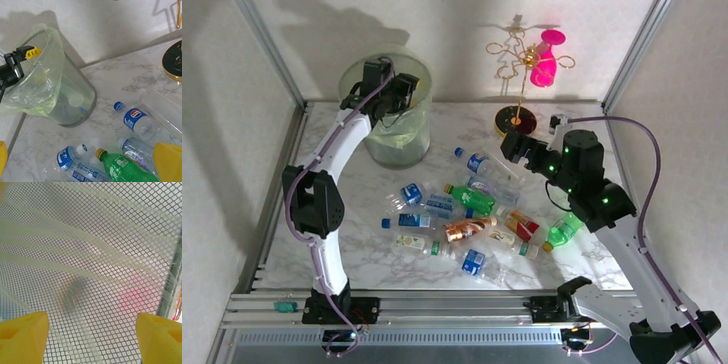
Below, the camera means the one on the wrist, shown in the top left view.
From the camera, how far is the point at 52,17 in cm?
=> 54.8 cm.
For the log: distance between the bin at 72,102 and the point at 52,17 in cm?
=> 33.3 cm.
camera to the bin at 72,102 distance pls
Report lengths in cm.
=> 47.7 cm.
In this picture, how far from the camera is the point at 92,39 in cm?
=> 61.1 cm.
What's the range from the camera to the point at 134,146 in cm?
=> 36.2 cm.
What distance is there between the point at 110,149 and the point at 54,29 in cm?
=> 37.8 cm.
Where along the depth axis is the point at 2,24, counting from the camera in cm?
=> 61.0 cm.
